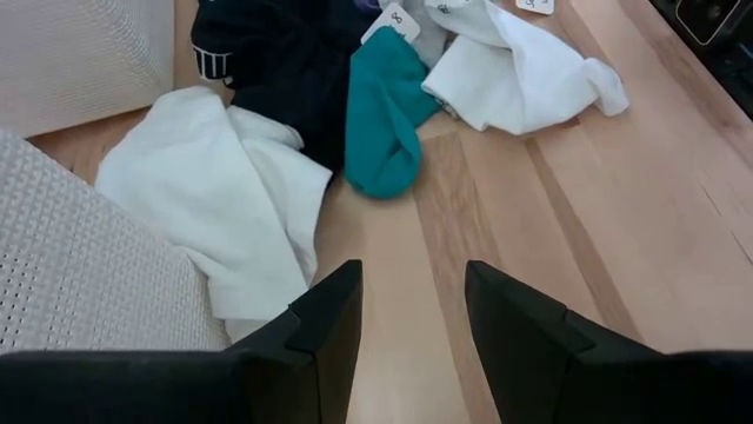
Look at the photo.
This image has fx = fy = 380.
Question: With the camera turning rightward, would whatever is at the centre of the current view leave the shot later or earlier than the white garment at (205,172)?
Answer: later

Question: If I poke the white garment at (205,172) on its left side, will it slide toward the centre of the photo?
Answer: yes

